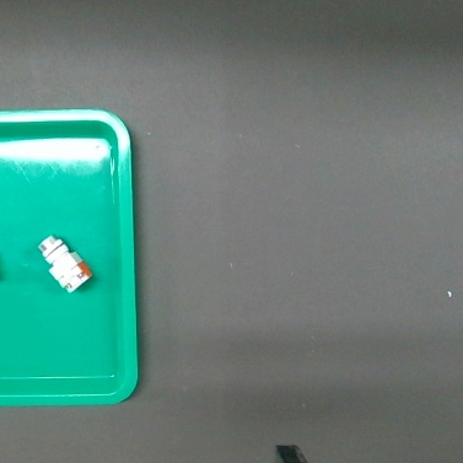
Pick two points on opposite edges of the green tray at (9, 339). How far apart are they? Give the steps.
True size ≈ 33.0 cm
Opposite edges: (8, 112), (17, 404)
Size in pixels = √((17 − 8)² + (404 − 112)²) = 292 px
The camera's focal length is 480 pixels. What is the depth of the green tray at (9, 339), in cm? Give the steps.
Depth = focal length × true size ÷ size in pixels = 480 × 33.0 ÷ 292 = 54.2 cm
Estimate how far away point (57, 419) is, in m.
0.597
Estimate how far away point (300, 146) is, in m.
0.535
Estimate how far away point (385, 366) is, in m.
0.580
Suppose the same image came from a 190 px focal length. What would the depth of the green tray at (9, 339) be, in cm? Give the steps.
Depth = focal length × true size ÷ size in pixels = 190 × 33.0 ÷ 292 = 21.5 cm
